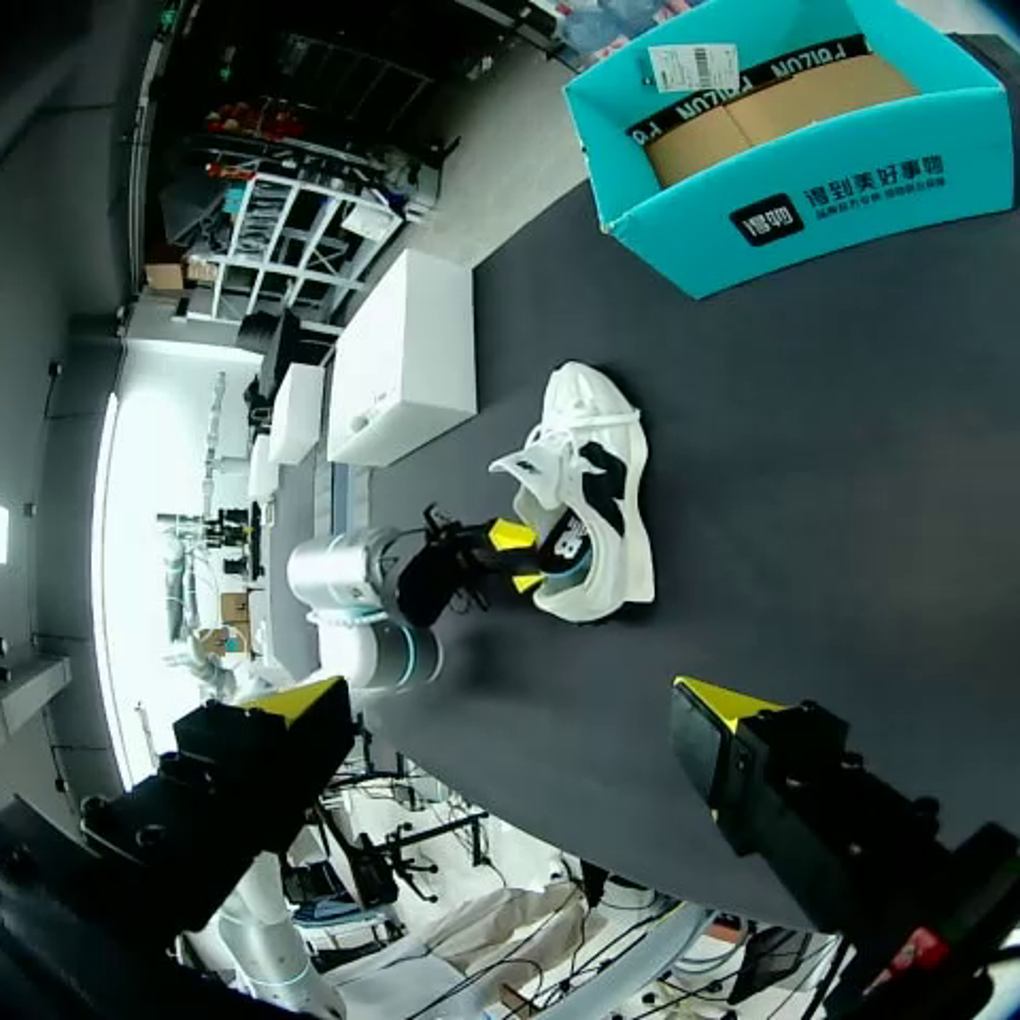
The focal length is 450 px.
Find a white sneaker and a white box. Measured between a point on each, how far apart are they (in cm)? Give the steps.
White sneaker: pixel (576, 468), depth ≈ 43.2 cm
White box: pixel (402, 387), depth ≈ 62.2 cm
Offset across the image ≈ 26.8 cm
Depth offset = 62.2 − 43.2 = 19.0 cm
Straight-line distance = √(offset across the image² + depth offset²) = √(26.8² + 19.0²) = 32.9 cm
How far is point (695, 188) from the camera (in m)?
0.248
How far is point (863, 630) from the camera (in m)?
0.276
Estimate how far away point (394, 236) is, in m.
3.291
